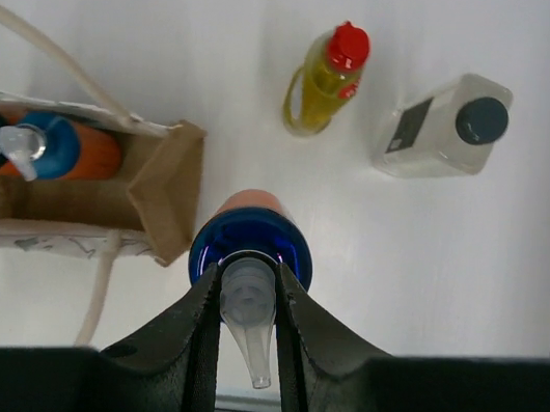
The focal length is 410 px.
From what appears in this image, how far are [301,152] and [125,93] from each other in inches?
8.45

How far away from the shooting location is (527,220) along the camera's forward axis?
505mm

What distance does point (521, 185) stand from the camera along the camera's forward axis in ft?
1.648

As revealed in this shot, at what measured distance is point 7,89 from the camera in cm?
45.0

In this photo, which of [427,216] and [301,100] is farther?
[427,216]

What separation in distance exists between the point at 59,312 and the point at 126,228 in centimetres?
12.9

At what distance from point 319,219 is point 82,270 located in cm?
28.5

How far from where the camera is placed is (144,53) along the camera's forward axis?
0.461 meters

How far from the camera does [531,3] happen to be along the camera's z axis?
0.492m

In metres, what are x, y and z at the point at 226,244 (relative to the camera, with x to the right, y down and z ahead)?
(-0.021, 0.017, 0.175)

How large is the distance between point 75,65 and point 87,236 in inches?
5.73

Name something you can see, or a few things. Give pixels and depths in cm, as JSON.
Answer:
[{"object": "slim yellow bottle", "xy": [324, 82], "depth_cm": 31.4}, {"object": "whitish bottle", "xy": [443, 128], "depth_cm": 32.9}, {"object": "orange bottle", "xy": [248, 231], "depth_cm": 17.4}]

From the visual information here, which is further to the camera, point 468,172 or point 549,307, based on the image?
point 549,307

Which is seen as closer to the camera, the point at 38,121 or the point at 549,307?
the point at 38,121

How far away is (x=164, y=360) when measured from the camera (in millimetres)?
33

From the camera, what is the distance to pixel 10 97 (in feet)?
1.014

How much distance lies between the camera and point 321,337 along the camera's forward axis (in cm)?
8.2

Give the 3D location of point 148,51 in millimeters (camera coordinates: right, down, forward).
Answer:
(-145, -177, 461)
